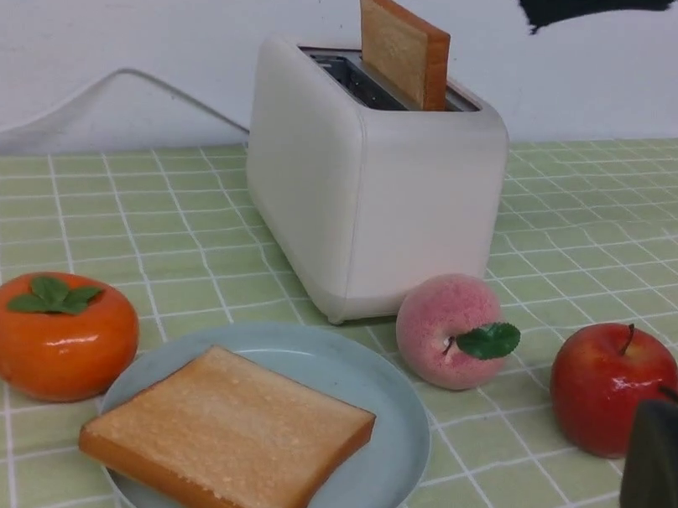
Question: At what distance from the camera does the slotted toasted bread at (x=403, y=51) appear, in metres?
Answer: about 0.515 metres

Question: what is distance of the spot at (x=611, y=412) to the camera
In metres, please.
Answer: about 0.434 metres

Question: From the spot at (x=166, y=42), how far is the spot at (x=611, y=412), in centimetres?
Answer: about 54.2 centimetres

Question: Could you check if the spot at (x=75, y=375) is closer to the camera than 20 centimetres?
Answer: no

